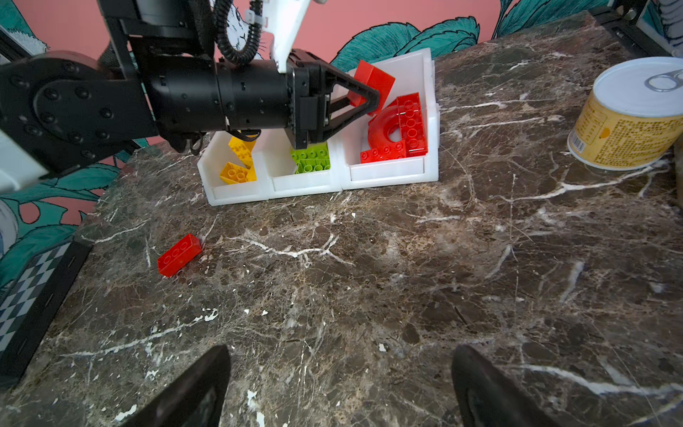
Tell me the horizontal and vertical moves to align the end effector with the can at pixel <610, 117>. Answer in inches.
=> 9.7 inches right and 2.7 inches up
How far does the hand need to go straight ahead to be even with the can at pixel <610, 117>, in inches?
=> ~6.8 inches
